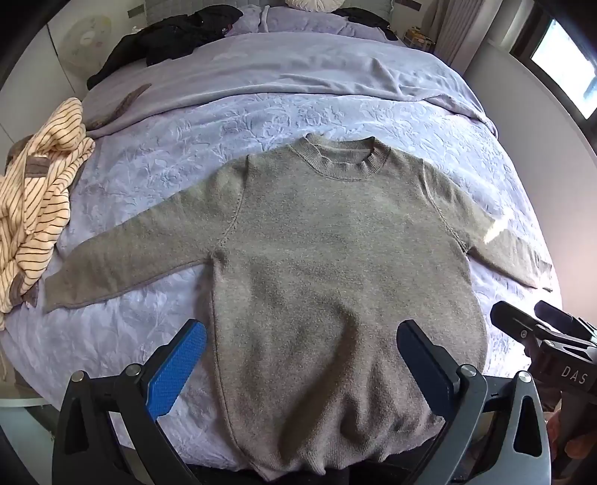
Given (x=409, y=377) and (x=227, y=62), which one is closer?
(x=409, y=377)

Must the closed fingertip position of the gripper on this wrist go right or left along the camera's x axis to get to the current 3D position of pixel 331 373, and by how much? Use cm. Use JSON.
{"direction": "right", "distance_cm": 3.7}

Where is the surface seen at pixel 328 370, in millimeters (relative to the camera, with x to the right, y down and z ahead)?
(34, 139, 250)

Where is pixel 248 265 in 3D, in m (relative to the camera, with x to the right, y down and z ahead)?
(-0.070, 0.015, 0.306)

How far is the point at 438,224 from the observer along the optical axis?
354 millimetres

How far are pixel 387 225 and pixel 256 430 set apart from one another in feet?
1.169

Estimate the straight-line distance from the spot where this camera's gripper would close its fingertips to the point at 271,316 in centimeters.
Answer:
16.3

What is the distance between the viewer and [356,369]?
0.236 m

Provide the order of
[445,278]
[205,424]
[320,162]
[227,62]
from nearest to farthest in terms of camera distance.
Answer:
[205,424] < [445,278] < [320,162] < [227,62]

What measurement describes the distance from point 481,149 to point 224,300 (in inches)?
28.74

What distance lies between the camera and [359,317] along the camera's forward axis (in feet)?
0.877

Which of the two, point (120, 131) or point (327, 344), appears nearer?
point (327, 344)

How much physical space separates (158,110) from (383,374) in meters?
0.717

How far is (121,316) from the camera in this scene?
265 millimetres

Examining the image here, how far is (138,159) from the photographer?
14.50 inches

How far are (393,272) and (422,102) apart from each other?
559 millimetres

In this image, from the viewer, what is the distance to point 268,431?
0.230 m

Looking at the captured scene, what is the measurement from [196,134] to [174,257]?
0.261m

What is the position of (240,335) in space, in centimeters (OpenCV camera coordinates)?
(-7.5, 10.2, 26.9)

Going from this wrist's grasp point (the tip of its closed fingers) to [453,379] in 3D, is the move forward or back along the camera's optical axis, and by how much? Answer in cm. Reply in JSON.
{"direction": "back", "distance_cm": 7.3}

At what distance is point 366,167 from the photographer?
375mm

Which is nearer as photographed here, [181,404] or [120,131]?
[181,404]

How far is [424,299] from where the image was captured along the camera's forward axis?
0.291 meters

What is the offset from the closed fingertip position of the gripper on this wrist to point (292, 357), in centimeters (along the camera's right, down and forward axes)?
(-1.0, 9.0, 12.9)

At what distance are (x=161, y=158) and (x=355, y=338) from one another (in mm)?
468

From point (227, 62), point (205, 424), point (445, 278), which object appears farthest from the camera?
point (227, 62)

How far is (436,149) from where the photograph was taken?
1.378 feet
